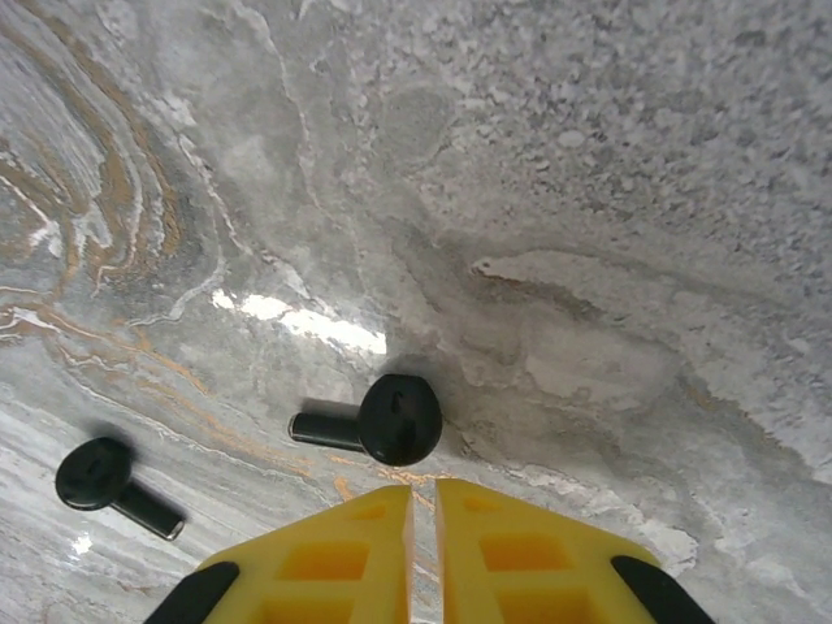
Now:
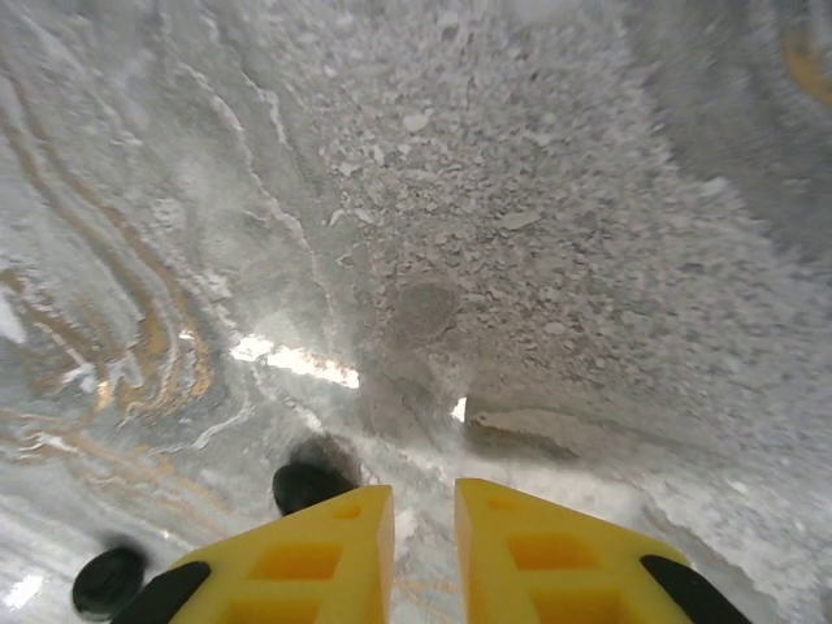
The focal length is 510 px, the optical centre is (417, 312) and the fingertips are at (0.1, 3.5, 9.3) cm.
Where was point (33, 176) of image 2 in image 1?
out of view
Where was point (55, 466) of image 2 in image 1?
[33, 346]
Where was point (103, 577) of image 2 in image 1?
[87, 464]
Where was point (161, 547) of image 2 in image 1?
[148, 437]
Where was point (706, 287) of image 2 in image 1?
[766, 67]
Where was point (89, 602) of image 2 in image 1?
[74, 491]
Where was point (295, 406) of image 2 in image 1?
[274, 260]
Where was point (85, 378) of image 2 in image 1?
[52, 240]
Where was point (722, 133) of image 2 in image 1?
out of view
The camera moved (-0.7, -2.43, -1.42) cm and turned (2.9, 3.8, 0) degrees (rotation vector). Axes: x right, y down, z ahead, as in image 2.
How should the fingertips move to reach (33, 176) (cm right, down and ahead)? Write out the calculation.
Match in image 1: out of view, so can't triangulate
Depth by eye ≈ 9.5 cm
Right of the camera = (x - centre x) * depth / focal length = (33 - 417) * 9.5 / 510 = -7.2 cm
Down from the camera = (y - centre y) * depth / focal length = (176 - 312) * 9.5 / 510 = -2.5 cm
From the fingertips = (right, down, depth) - fingertips = (-7.2, -2.5, 9.5) - (0.1, 3.5, 9.3) = (-7.3, -6.0, 0.2) cm
Would closing now pinch that exact spot? no
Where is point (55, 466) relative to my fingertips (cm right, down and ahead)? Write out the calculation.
Match in image 1: (33, 346)
Lens distortion: small
With the camera's turn undone = (33, 346) rotated by (-2.9, -3.8, 0) degrees = (-25, 375)
Disparity in y = 375 - 466 = -91 px
Pixels from centre = 375 - 312 = 63 px
Depth = (focal length * move down - pixels from centre * move ahead) / disparity = (510 * (-2.43) - 63 * (-1.42)) / (-91) = (-1239.3 - (-89.46)) / (-91) = -1149.84 / (-91) = 12.6 cm
Right of the camera ≈ -9.1 cm
Down from the camera ≈ 3.9 cm
From the fingertips = (right, down, depth) - fingertips = (-9.1, 3.9, 12.6) - (0.1, 3.5, 9.3) = (-9.2, 0.4, 3.3) cm
Would closing now pinch that exact spot? no
